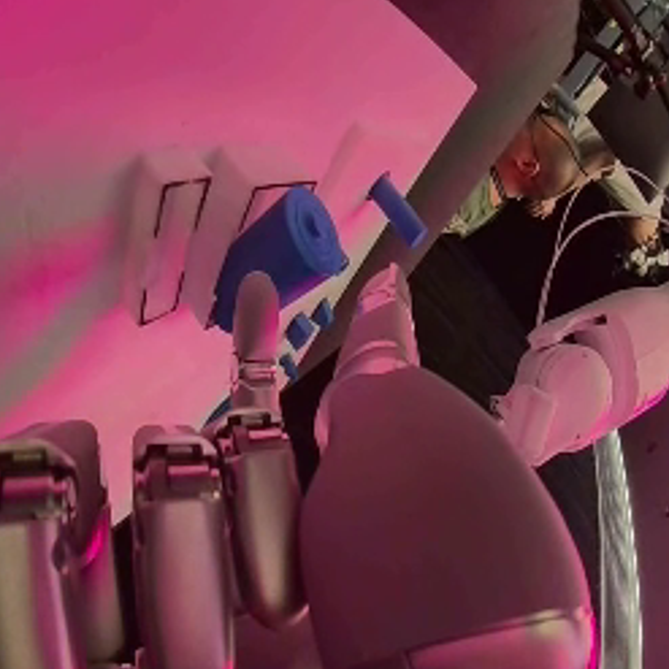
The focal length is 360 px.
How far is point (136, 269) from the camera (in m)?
0.114
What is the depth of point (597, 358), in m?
0.276
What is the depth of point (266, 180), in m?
0.119
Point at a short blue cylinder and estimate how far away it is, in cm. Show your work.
Location: (283, 245)
Edges: (242, 235), (299, 296)
Span in the image = √((299 - 242)² + (296 - 235)²) = 83 px
Real span ≈ 2.8 cm
Depth = focal length × real span / span in the image = 360 × 2.8 / 83 = 12.1 cm
